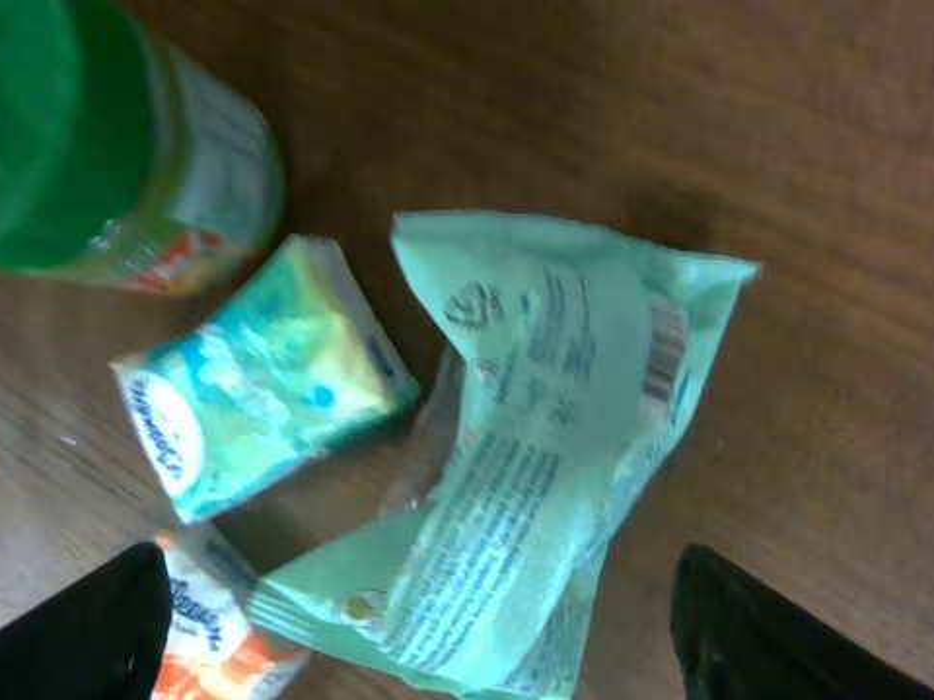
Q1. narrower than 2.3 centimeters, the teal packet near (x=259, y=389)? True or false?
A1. false

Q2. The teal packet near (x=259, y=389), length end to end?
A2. 0.074 meters

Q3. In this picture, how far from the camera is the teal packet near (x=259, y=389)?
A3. 0.162 meters

